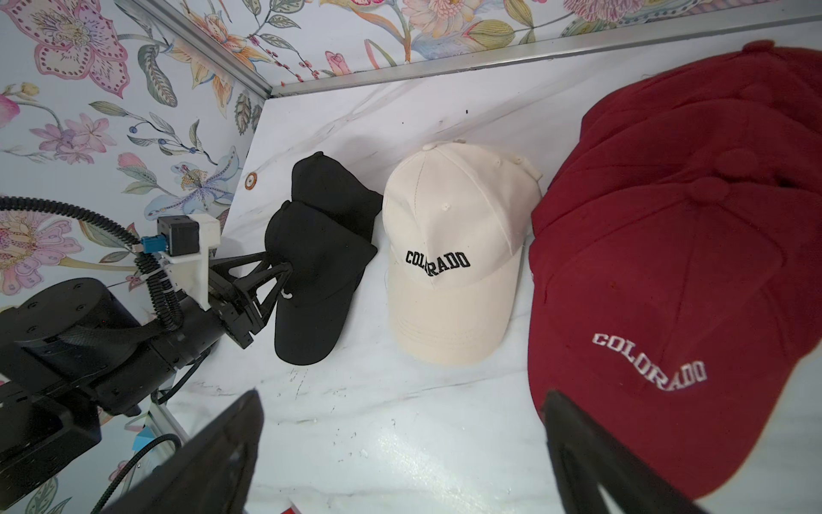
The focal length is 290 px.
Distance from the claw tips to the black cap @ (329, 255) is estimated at 33.8 cm.
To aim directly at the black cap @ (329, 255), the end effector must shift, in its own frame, down.
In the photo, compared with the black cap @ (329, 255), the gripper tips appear lower.
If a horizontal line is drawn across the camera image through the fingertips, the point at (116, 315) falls above it.
